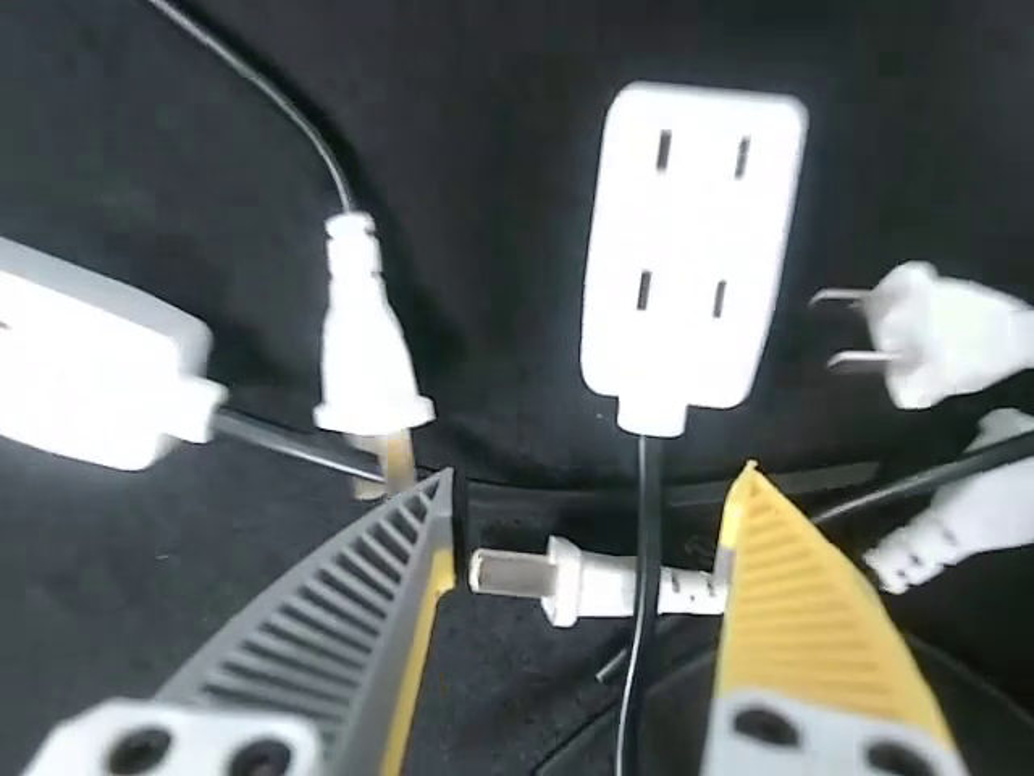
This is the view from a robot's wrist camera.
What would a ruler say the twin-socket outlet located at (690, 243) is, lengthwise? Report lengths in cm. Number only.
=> 5.6
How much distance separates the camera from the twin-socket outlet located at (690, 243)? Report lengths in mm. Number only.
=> 117
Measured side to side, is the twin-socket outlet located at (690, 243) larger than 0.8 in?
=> yep
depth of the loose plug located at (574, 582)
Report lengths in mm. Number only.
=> 142
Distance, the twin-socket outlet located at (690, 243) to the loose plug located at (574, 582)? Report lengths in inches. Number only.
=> 2.7
